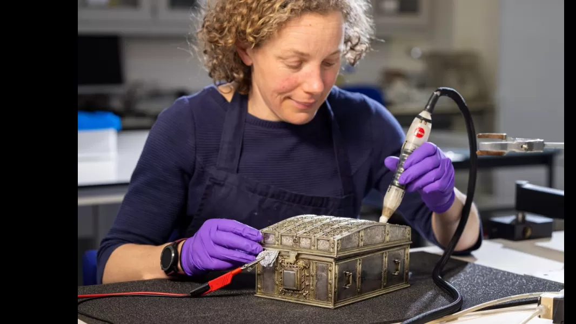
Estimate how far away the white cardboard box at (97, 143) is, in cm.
280.9
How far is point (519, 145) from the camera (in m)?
1.130
